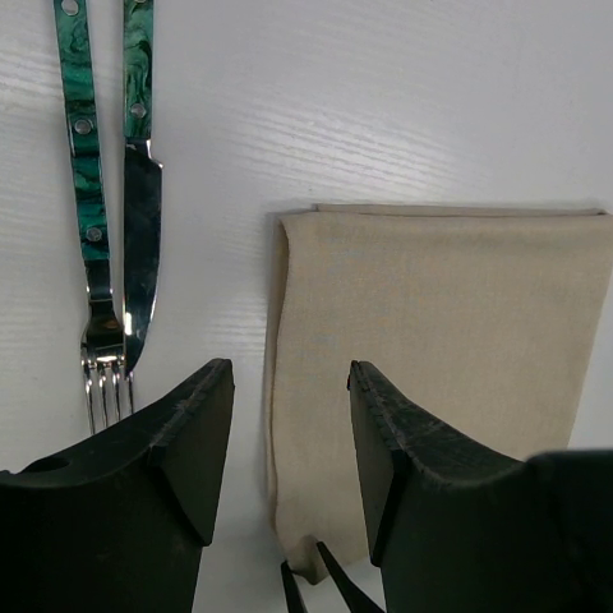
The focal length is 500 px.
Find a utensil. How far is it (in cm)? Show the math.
Location: (143, 171)
Opposite edges: (124, 189), (161, 189)
Size in the image = 161 - 124 = 37 px
True size ≈ 1.7 cm
Distance = focal length * true size / size in the image = 500 * 1.7 / 37 = 23.0 cm
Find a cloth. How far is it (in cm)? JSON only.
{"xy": [473, 305], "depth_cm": 33.2}
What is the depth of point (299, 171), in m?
0.27
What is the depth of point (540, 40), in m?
0.29
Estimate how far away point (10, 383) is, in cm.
24.4
